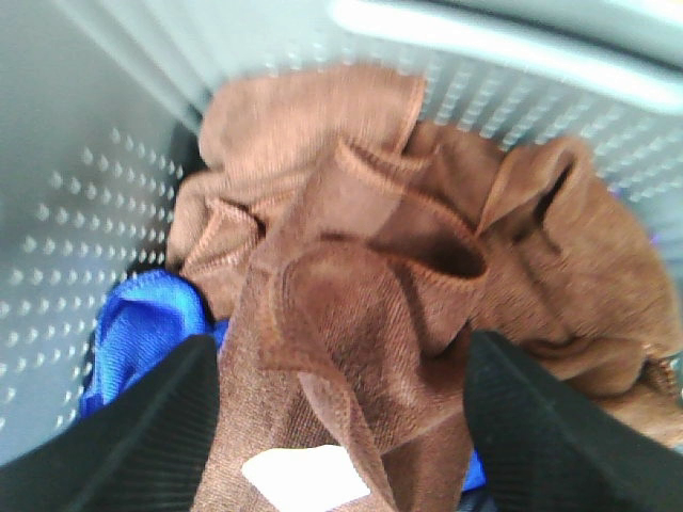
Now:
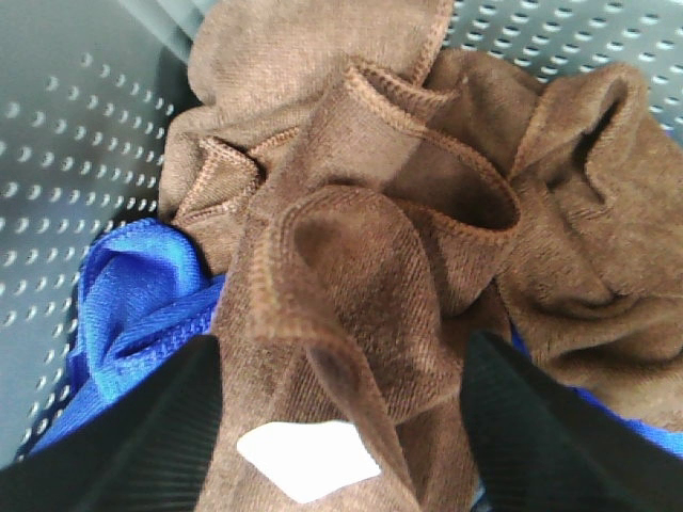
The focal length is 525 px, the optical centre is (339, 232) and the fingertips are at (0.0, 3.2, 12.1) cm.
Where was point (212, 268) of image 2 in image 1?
[215, 315]
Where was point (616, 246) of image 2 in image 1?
[571, 293]
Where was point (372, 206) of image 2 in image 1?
[359, 259]
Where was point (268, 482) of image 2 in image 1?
[269, 508]
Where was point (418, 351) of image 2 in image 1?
[400, 387]
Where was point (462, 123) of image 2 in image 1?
[436, 186]
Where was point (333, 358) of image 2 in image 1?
[326, 387]
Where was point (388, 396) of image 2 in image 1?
[374, 428]
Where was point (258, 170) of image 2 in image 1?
[258, 227]
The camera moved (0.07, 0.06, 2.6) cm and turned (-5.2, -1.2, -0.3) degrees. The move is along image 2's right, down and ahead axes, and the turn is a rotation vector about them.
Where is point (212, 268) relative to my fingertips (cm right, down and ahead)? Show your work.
Match in image 1: (215, 315)
Lens distortion: small
With the camera's turn undone = (215, 315) rotated by (5.2, 1.2, 0.3) degrees = (227, 266)
Shift in x = 227 - 212 = 15 px
Pixels from centre = 227 - 339 = -112 px
Depth = (focal length * move right - pixels from centre * move ahead) / shift = (525 * 0.07 - (-112) * 2.6) / 15 = (36.75 - (-291.2)) / 15 = 327.95 / 15 = 21.9 cm
Right of the camera = (x - centre x) * depth / focal length = (212 - 339) * 21.9 / 525 = -5.3 cm
Down from the camera = (y - centre y) * depth / focal length = (268 - 232) * 21.9 / 525 = 1.5 cm
From the fingertips = (right, down, depth) - fingertips = (-5.3, 1.5, 21.9) - (0.0, 3.2, 12.1) = (-5.3, -1.7, 9.8) cm
Would closing now pinch that exact spot? no
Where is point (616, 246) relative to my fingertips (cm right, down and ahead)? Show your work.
Match in image 1: (571, 293)
Lens distortion: small
With the camera's turn undone = (571, 293) rotated by (5.2, 1.2, 0.3) degrees = (583, 247)
Shift in x = 583 - 616 = -33 px
Pixels from centre = 583 - 339 = 244 px
Depth = (focal length * move right - pixels from centre * move ahead) / shift = (525 * 0.07 - 244 * 2.6) / (-33) = (36.75 - 634.4) / (-33) = -597.65 / (-33) = 18.1 cm
Right of the camera ≈ 9.4 cm
Down from the camera ≈ 0.5 cm
From the fingertips = (right, down, depth) - fingertips = (9.4, 0.5, 18.1) - (0.0, 3.2, 12.1) = (9.4, -2.7, 6.0) cm
Would closing now pinch that exact spot? no
